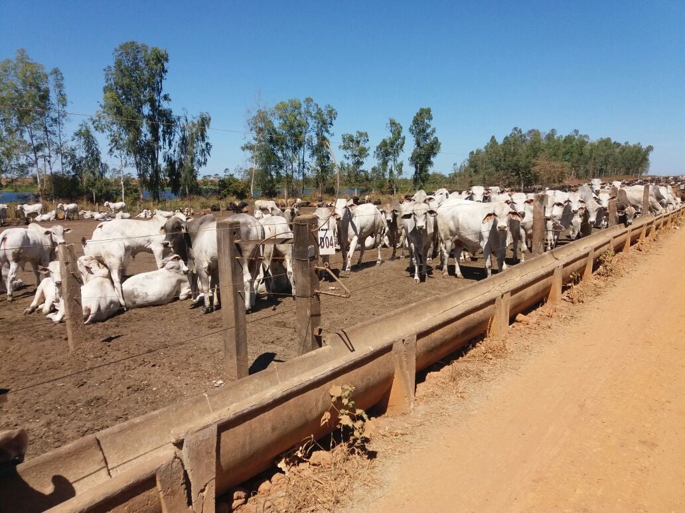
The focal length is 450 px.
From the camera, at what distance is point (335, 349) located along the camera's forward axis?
450cm

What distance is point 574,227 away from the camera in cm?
1603

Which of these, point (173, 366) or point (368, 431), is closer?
point (368, 431)

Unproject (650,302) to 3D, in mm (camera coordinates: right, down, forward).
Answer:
(5630, 842, 8164)

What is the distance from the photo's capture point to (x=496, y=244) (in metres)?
10.4

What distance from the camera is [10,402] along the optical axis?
190 inches

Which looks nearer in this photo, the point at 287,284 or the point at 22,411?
the point at 22,411

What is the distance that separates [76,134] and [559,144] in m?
73.2

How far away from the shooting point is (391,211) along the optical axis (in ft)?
44.2

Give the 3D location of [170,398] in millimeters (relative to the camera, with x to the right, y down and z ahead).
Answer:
(-1873, 1541, 4863)

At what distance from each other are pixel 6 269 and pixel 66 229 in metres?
1.67

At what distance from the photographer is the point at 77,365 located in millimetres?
5898

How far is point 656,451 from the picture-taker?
12.3 ft

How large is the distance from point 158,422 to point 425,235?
8693 mm

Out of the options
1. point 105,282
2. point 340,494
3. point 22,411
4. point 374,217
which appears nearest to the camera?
point 340,494

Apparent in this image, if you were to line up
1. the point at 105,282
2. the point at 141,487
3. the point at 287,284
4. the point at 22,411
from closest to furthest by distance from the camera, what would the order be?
the point at 141,487, the point at 22,411, the point at 105,282, the point at 287,284

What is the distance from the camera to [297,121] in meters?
40.0

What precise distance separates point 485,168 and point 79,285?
44116mm

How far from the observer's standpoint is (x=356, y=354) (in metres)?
4.61

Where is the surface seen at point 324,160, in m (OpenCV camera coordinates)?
(-1.74, -9.13, 42.56)

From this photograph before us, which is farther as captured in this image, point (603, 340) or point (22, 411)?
point (603, 340)

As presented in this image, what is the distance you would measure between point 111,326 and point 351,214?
7178 mm

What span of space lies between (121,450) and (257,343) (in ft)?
11.3
